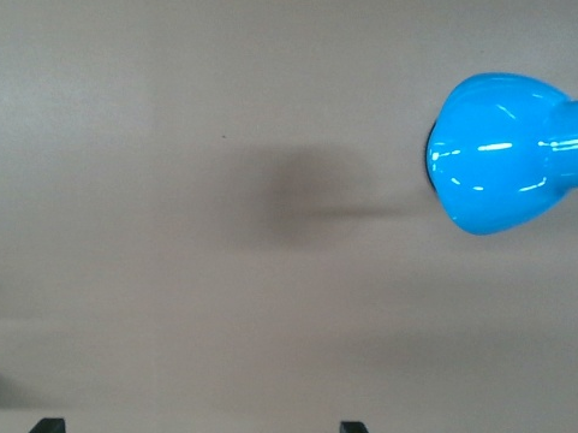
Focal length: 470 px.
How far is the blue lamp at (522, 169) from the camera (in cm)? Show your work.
Actual span ≈ 9.9 cm
Edges: (522, 76), (522, 223)
Apparent span = 223 - 76 = 147 px
Depth = focal length · actual span / apparent span = 470 · 9.9 / 147 = 31.7 cm
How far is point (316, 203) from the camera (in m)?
0.57
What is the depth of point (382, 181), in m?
0.56
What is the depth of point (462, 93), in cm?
32.2
